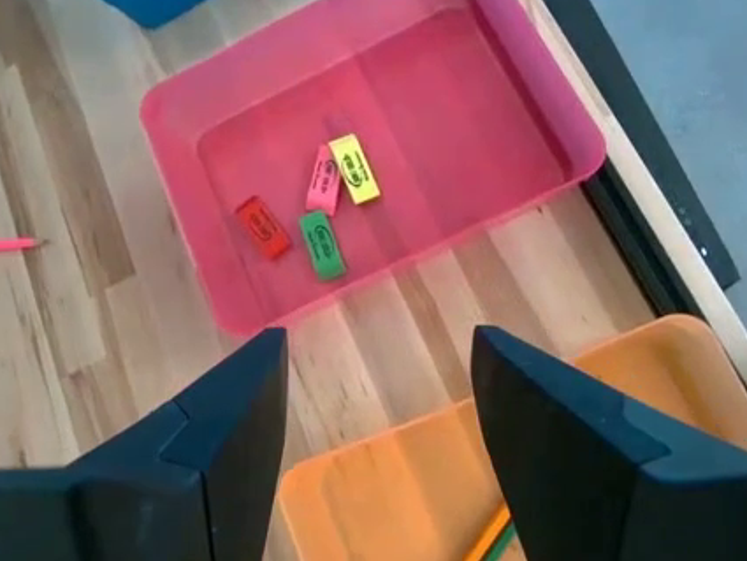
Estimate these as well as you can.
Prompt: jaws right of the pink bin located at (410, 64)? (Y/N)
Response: N

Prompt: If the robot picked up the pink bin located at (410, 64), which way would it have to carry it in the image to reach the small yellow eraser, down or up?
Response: down

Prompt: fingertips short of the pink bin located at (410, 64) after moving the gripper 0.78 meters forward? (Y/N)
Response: N

